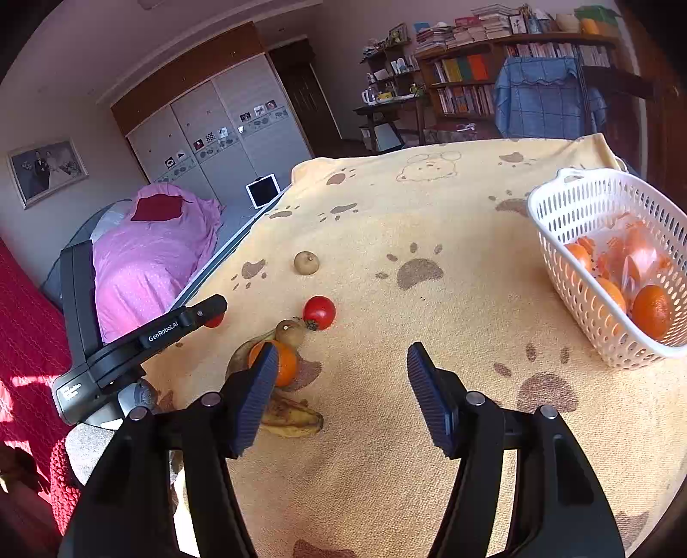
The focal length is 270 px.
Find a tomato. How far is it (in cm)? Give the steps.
Pixel: (319, 312)
Edges: (319, 295), (319, 330)
Size in the image = 330 - 295 = 35 px
Actual size ≈ 3.0 cm
Distance = focal length × actual size / size in the image = 270 × 3.0 / 35 = 23.1 cm
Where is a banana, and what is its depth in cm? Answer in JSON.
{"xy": [292, 419], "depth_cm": 15.4}
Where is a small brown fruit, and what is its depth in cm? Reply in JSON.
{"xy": [290, 333], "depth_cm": 21.3}
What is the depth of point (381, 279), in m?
0.250
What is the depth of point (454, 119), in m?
1.570
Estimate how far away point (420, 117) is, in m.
1.737
